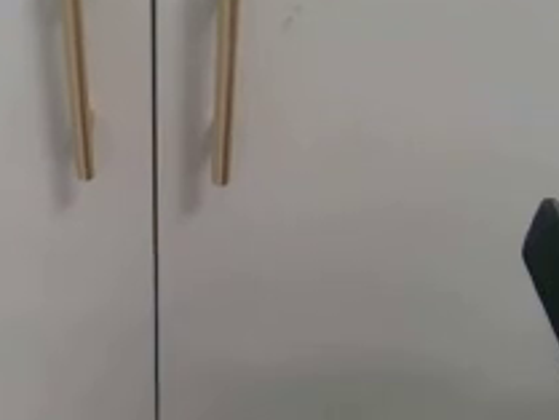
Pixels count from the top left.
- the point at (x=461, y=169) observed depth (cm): 52.5
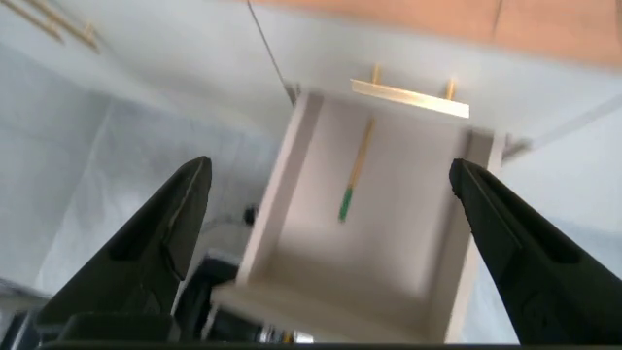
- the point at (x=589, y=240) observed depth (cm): 86.1
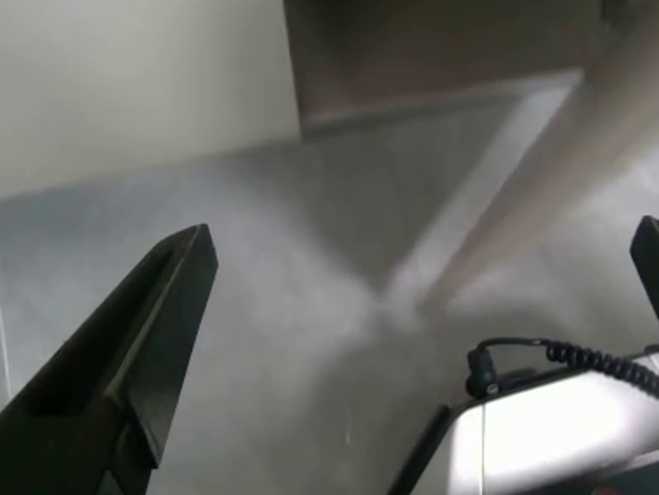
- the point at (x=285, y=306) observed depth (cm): 70.9
